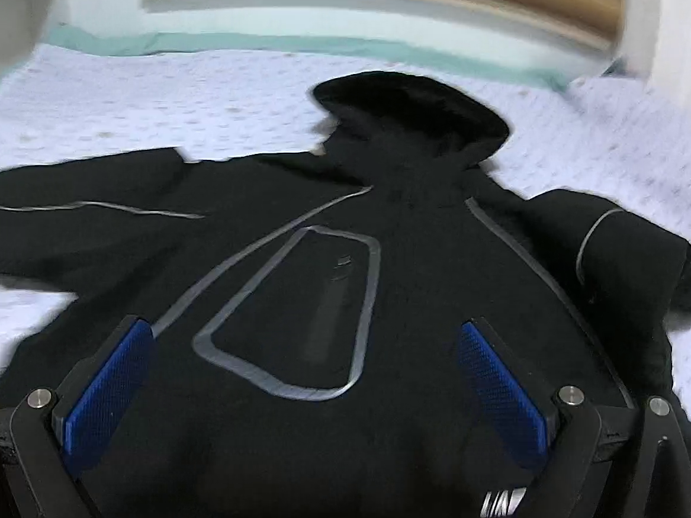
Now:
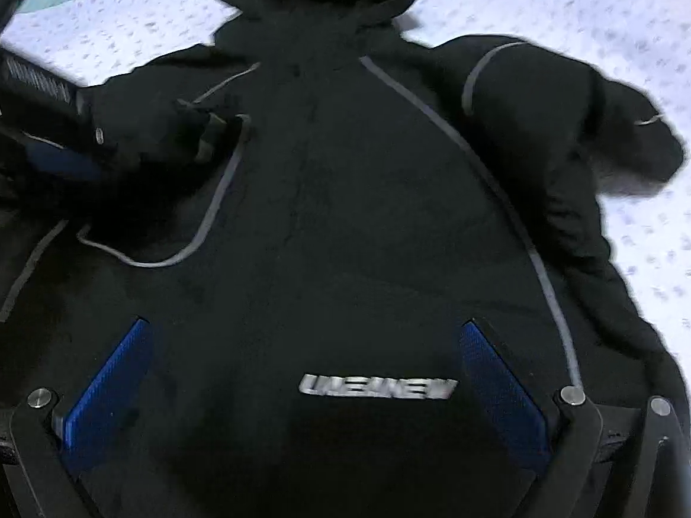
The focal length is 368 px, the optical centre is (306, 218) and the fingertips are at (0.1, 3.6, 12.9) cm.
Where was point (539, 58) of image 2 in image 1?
[642, 228]
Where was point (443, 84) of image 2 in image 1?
[540, 233]
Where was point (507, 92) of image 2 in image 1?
[615, 256]
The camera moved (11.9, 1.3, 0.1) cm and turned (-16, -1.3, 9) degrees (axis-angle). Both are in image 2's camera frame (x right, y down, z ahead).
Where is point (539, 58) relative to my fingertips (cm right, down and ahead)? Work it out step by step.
Same point in image 1: (642, 228)
Lens distortion: too large to triangulate
Estimated depth ≈ 18.0 cm
Right of the camera ≈ 14.5 cm
Down from the camera ≈ -9.9 cm
Offset = (right, down, depth) - fingertips = (14.5, -9.9, 18.0) - (0.1, 3.6, 12.9) = (14.4, -13.5, 5.1) cm
Between the fingers? no
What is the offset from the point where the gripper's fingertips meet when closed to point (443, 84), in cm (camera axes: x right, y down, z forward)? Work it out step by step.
Same point in image 1: (540, 233)
Lens distortion: too large to triangulate
Estimated depth ≈ 29.5 cm
Right of the camera ≈ 12.1 cm
Down from the camera ≈ -11.8 cm
Offset = (right, down, depth) - fingertips = (12.1, -11.8, 29.5) - (0.1, 3.6, 12.9) = (12.0, -15.4, 16.6) cm
Between the fingers? no
